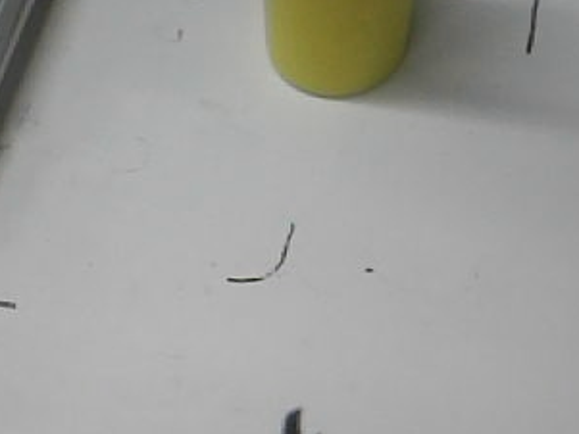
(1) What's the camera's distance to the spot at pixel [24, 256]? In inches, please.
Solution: 15.0 in
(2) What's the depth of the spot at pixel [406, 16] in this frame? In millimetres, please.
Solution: 395 mm
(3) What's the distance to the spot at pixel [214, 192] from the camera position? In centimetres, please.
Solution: 39.4 cm
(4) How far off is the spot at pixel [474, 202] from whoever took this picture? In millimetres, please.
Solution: 390 mm
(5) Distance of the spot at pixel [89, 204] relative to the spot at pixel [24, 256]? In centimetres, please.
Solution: 3.4 cm
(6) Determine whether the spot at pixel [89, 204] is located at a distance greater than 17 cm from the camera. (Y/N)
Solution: Y
